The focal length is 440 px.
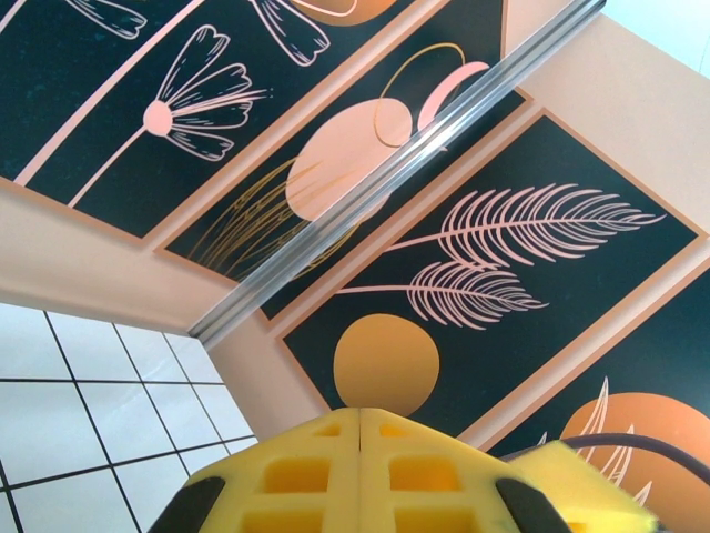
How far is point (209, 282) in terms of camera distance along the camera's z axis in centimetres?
73.5

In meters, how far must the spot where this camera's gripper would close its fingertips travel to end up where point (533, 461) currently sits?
0.063

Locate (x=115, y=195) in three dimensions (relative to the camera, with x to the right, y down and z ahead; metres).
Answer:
(-0.265, -0.082, 0.488)

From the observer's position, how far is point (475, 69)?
29.20 inches

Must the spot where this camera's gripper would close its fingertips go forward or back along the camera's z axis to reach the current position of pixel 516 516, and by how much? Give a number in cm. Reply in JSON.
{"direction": "back", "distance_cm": 3.9}

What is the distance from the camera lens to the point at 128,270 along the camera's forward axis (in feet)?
1.941

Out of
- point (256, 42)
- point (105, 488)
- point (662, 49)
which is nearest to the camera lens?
point (105, 488)

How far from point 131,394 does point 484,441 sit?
0.495m

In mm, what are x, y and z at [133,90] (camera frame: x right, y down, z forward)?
(-208, -169, 412)

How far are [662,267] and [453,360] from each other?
34.1 centimetres

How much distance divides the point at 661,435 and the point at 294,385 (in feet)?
1.815

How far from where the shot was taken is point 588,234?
0.690 meters

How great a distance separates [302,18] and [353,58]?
0.341ft

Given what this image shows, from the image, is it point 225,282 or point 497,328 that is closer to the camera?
point 497,328

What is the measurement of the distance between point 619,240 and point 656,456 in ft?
1.025

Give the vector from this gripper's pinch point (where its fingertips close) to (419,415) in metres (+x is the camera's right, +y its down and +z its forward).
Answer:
(0.105, 0.198, 0.600)

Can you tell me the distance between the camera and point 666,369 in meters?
0.616

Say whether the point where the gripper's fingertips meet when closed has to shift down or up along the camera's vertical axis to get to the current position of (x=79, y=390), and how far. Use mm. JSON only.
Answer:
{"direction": "down", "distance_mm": 92}

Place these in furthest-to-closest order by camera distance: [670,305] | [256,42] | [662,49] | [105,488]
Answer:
[662,49] > [670,305] > [256,42] > [105,488]

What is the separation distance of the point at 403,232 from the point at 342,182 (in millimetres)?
138

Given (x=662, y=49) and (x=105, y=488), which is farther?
(x=662, y=49)

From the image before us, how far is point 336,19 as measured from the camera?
492 millimetres

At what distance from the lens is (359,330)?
0.756m

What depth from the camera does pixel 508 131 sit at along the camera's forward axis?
768 millimetres

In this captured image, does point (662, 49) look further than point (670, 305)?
Yes

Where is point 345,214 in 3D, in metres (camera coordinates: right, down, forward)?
(-0.013, -0.098, 0.795)

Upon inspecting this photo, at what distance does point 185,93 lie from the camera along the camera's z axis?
448 millimetres
